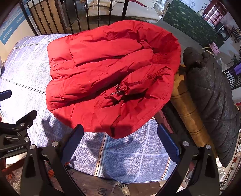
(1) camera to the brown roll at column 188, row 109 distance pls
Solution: 10.1 in
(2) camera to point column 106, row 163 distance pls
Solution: 13.3 in
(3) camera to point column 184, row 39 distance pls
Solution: 46.3 in
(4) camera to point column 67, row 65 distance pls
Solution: 14.1 in
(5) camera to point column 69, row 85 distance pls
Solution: 11.3 in
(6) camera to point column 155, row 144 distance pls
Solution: 15.8 in
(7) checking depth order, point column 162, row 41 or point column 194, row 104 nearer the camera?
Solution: Point column 194, row 104
